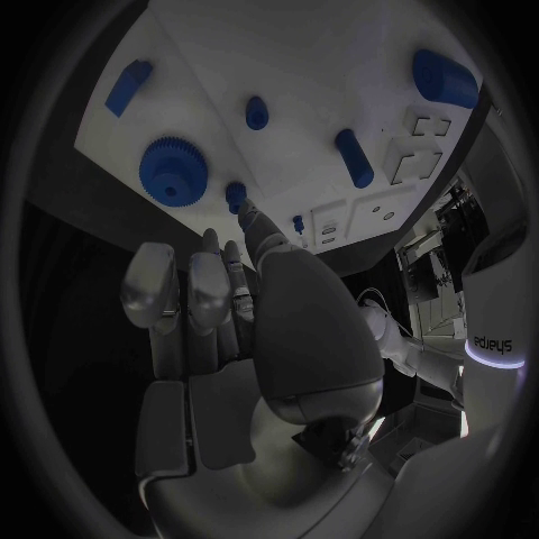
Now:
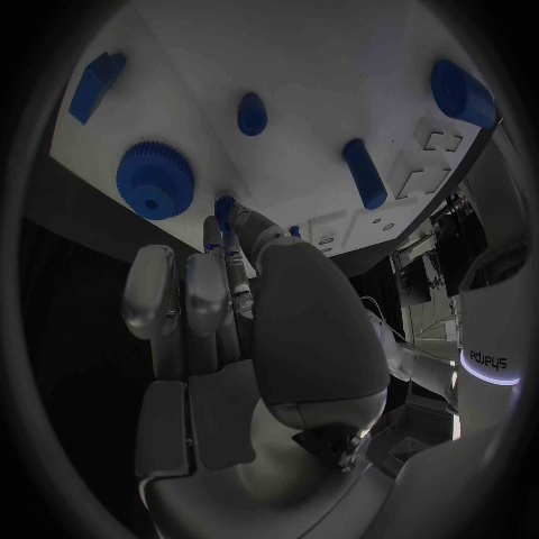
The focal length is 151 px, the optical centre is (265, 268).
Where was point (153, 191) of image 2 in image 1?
[172, 178]
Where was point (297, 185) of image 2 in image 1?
[297, 174]
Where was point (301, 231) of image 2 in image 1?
[304, 221]
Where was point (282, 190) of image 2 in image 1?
[284, 178]
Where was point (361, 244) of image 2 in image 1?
[363, 235]
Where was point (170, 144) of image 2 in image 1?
[187, 139]
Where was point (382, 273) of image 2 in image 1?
[389, 271]
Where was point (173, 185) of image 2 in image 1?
[190, 174]
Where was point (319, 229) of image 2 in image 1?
[321, 218]
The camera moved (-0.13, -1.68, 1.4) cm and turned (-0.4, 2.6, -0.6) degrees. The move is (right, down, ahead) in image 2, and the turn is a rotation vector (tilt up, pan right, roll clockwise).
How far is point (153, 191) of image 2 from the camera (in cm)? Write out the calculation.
In image 1: (172, 178)
Lens distortion: too large to triangulate
Depth by eye ≈ 8.0 cm
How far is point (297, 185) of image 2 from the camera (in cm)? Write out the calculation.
In image 1: (297, 174)
Lens distortion: too large to triangulate
Depth by eye ≈ 11.5 cm
